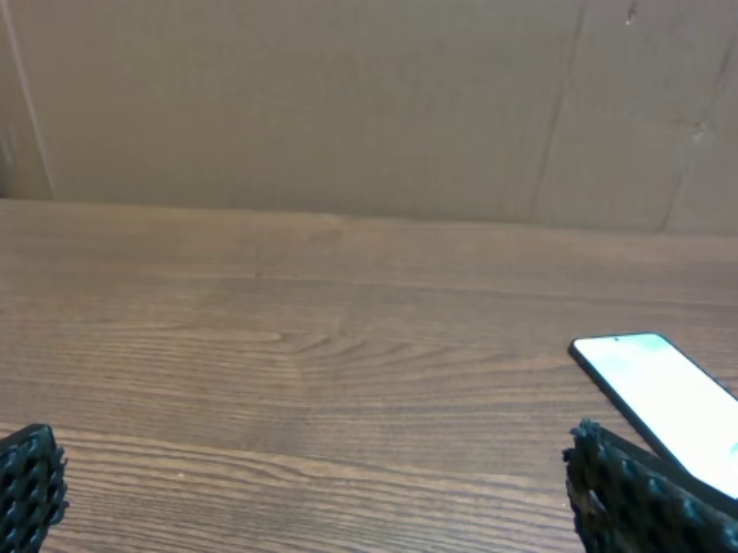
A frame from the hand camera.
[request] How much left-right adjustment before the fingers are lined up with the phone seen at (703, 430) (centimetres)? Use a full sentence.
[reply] The lateral move that lines the hand up with the phone seen at (703, 430) is 24.7 centimetres to the right.
